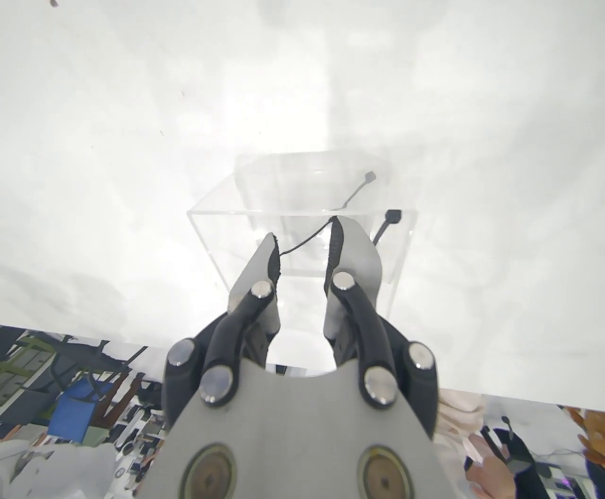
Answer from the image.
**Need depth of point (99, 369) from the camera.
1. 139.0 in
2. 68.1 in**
2. 68.1 in

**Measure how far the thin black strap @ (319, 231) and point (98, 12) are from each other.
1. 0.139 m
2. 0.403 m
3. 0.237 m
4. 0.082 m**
1. 0.139 m

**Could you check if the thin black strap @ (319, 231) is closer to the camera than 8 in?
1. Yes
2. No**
1. Yes

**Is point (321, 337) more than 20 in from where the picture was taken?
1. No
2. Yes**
1. No

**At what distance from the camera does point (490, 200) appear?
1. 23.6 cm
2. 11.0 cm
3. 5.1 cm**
2. 11.0 cm

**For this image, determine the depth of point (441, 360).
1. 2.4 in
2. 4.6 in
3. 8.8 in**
3. 8.8 in

